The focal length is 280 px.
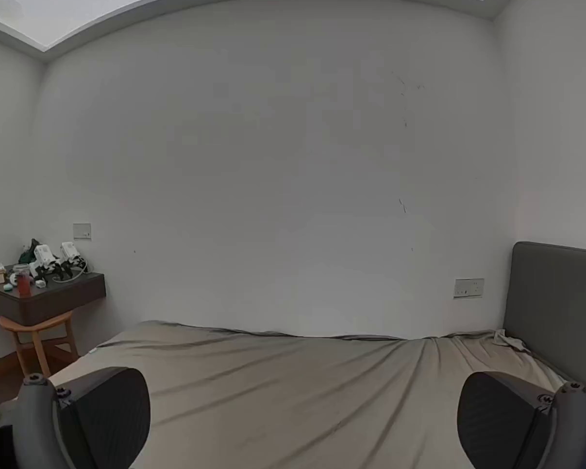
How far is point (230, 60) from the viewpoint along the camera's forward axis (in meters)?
1.24

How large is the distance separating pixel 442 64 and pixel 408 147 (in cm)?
54.3

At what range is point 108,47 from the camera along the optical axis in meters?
1.30

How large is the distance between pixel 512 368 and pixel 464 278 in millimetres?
516

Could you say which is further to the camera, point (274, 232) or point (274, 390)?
point (274, 232)

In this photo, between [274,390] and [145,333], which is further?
[145,333]

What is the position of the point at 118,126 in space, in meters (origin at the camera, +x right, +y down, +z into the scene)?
(-1.018, -0.627, 1.324)

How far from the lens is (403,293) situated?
4.041 feet

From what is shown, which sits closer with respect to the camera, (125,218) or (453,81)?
(453,81)

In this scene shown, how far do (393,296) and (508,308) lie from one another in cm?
66.0

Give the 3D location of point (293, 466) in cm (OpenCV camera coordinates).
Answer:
(-0.8, 55.0, 50.3)

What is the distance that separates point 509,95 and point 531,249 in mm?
873

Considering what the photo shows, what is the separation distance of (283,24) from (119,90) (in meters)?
1.03

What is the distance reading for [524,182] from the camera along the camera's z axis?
108.2 cm

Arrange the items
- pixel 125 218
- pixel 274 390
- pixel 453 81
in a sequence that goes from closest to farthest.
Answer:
pixel 274 390 → pixel 453 81 → pixel 125 218

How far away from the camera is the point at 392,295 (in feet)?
4.06

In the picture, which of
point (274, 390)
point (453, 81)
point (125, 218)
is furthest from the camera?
point (125, 218)

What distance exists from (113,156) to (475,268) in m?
2.05

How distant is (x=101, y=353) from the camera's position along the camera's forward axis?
36.57 inches

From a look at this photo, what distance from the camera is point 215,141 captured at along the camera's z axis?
127.4 cm

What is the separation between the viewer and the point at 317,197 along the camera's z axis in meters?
1.24

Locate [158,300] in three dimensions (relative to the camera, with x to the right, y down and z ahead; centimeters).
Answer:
(-73.3, 35.0, 135.9)

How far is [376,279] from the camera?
1.24 meters
